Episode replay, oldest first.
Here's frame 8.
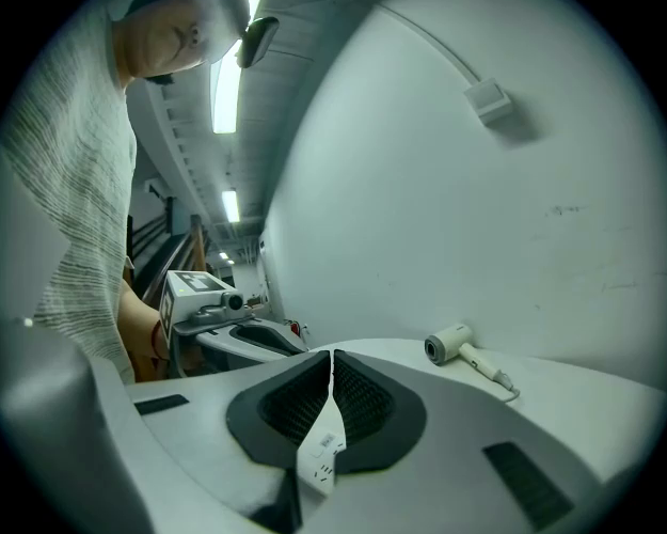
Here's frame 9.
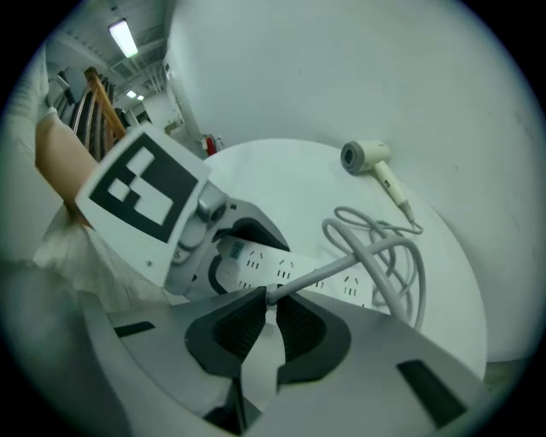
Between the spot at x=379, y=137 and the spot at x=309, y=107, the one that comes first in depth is the spot at x=379, y=137.
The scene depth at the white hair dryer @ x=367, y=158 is 23.2 centimeters.
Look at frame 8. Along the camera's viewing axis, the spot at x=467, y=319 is 33.9 centimeters out.
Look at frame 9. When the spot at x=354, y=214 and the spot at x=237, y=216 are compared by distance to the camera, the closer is the spot at x=237, y=216.
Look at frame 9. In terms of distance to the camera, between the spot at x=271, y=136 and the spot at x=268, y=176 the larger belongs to the spot at x=271, y=136.
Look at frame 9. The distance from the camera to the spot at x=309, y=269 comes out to 15.7 centimeters.
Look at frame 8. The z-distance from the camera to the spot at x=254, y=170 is 188.1 centimeters.
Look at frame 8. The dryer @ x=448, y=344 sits 30.8 centimeters from the camera.
